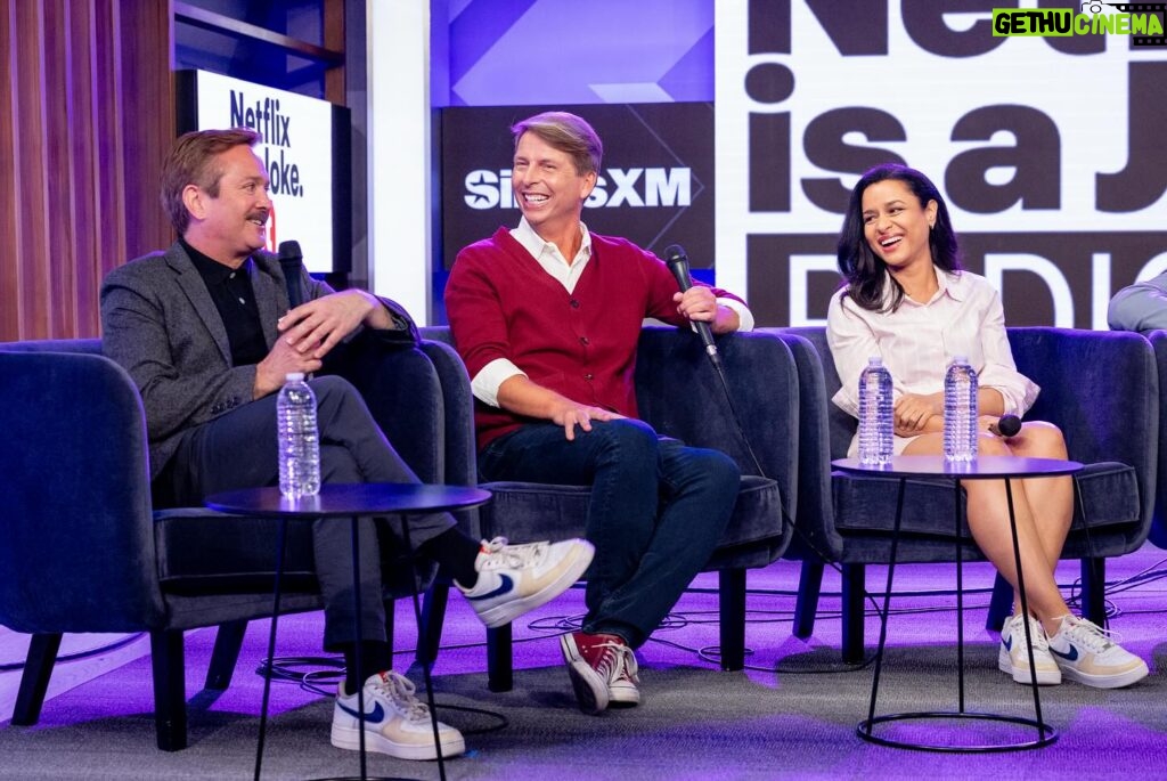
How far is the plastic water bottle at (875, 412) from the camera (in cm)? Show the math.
Endpoints: (875, 357), (875, 468)
Real size ~ 23.9 cm
Size in the image = 468 - 357 = 111 px
Focal length ~ 2980 px
Distance from the camera = focal length * real size / size in the image = 2980 * 23.9 / 111 = 641.6 cm
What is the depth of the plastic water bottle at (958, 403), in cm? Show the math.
Endpoints: (960, 357), (960, 461)
Real size ~ 20.5 cm
Size in the image = 461 - 357 = 104 px
Distance from the camera = focal length * real size / size in the image = 2980 * 20.5 / 104 = 587.4 cm
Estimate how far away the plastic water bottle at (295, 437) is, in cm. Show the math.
Endpoints: (295, 373), (299, 501)
Real size ~ 20.9 cm
Size in the image = sqrt((299 - 295)**2 + (501 - 373)**2) = 128 px
Distance from the camera = focal length * real size / size in the image = 2980 * 20.9 / 128 = 486.6 cm
